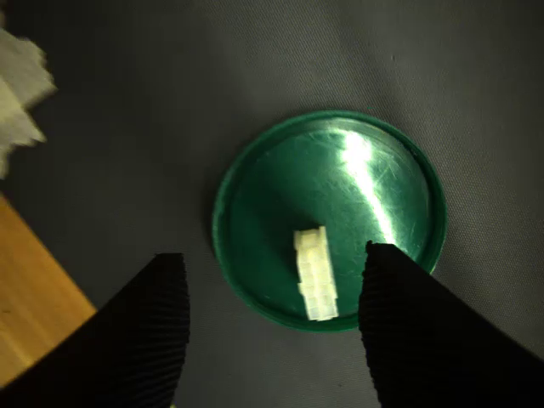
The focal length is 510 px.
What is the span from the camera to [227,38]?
204 mm

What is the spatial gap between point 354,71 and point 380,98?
0.59 inches

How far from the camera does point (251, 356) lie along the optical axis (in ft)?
0.823

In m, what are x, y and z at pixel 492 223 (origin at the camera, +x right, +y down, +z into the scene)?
(0.096, 0.008, 0.227)

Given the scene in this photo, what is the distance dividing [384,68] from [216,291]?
123 millimetres

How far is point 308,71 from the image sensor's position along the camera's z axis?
0.680 ft

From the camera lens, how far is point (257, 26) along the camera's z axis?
7.97 inches

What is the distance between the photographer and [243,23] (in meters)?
0.202

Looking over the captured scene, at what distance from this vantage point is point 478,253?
23.1 cm

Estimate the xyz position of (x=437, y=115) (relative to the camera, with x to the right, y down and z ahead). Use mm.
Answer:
(67, -36, 212)

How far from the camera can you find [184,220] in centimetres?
22.9

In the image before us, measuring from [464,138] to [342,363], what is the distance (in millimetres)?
119

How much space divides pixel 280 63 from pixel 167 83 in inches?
1.84

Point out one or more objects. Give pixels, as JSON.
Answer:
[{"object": "lid", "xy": [256, 182]}]

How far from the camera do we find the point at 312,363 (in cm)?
25.1
